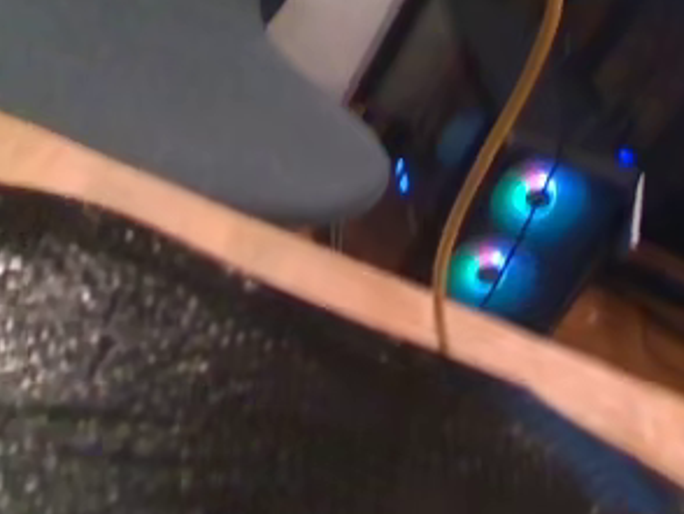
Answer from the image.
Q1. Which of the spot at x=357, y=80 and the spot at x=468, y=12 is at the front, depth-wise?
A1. The spot at x=468, y=12.

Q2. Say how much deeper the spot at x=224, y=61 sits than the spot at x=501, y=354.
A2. About 2.4 ft.

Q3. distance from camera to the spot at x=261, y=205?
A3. About 4.6 ft.

